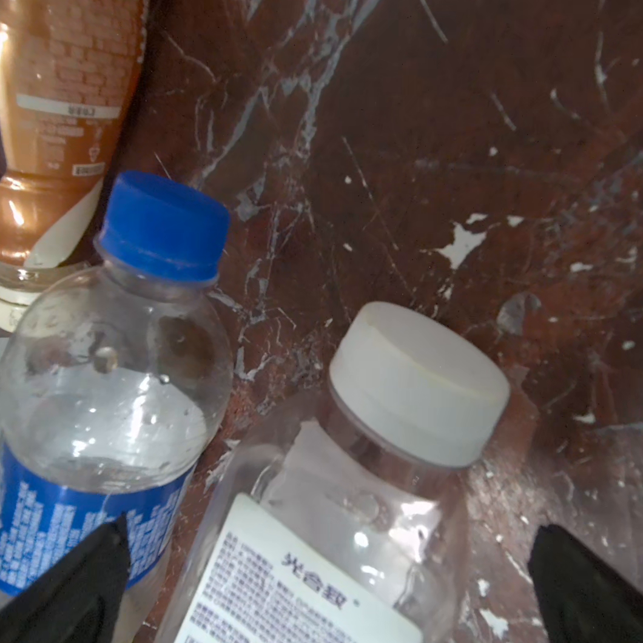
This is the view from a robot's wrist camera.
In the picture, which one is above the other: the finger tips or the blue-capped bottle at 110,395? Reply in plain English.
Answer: In the picture, the blue-capped bottle at 110,395 is above the finger tips.
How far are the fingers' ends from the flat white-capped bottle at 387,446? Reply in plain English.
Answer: Distance is 28 millimeters.
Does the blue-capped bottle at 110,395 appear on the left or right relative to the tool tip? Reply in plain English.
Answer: Easy: left.
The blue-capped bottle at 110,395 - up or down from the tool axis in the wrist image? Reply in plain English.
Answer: Up, as the camera sees it.
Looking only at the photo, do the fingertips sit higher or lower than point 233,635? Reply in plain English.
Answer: In the photo, the fingertips appear higher than point 233,635.
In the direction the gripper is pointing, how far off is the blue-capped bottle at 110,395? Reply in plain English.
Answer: 23 millimeters.
